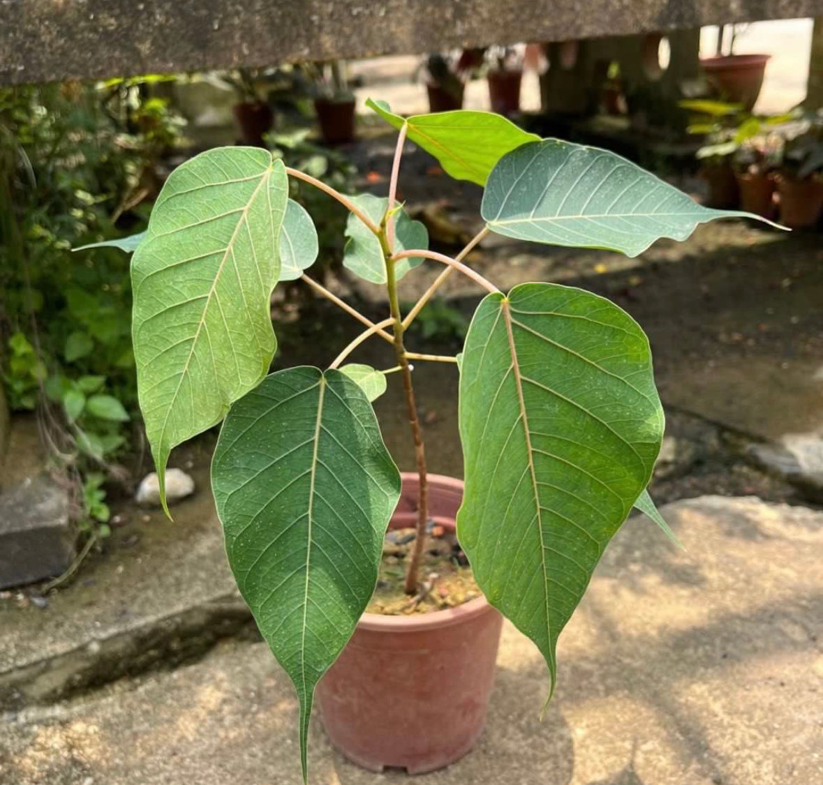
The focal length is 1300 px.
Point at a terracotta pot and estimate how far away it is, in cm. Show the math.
Location: (413, 670)
Endpoints: (391, 765), (460, 483)
Span in pixels = √((460 - 391)² + (765 - 483)²) = 290 px
True span ≈ 20.1 cm
Depth = focal length × true span / span in pixels = 1300 × 20.1 / 290 = 90.1 cm
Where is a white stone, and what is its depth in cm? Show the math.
Location: (172, 488)
Endpoints: (134, 496), (193, 481)
Span in pixels = √((193 - 134)² + (496 - 481)²) = 61 px
True span ≈ 5.7 cm
Depth = focal length × true span / span in pixels = 1300 × 5.7 / 61 = 121.5 cm
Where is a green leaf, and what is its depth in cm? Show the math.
Location: (550, 448)
Endpoints: (553, 688), (566, 289)
Span in pixels = √((566 - 553)² + (688 - 289)²) = 399 px
True span ≈ 20.8 cm
Depth = focal length × true span / span in pixels = 1300 × 20.8 / 399 = 67.8 cm
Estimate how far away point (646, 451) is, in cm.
66.9
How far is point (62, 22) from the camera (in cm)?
93.5
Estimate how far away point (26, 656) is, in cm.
101.1
